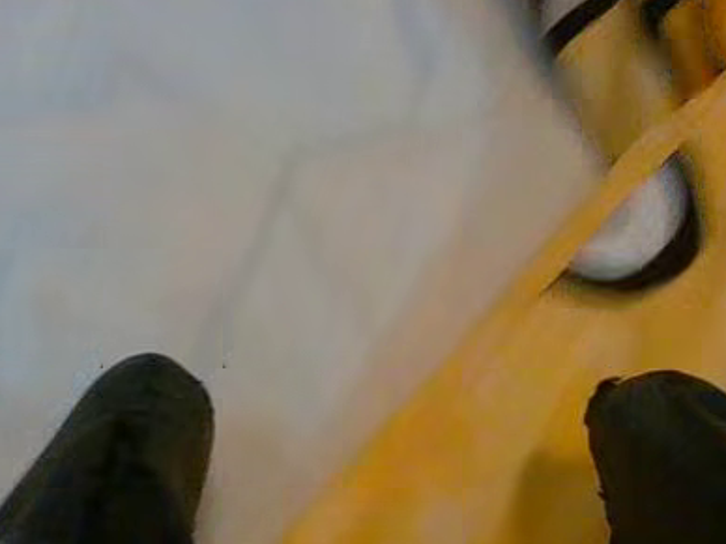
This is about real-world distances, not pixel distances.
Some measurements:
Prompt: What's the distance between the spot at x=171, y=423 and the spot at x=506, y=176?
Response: about 10.0 cm

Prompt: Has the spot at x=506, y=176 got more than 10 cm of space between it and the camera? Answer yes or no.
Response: yes

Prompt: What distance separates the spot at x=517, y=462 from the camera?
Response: about 12.0 cm

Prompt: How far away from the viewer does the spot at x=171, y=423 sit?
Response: about 8.5 cm

